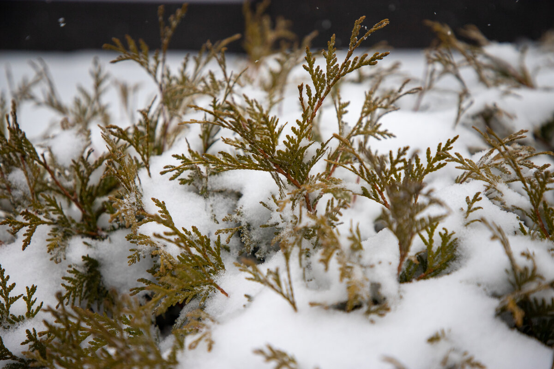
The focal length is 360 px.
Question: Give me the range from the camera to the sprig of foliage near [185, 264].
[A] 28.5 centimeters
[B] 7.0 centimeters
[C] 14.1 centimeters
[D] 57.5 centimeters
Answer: A

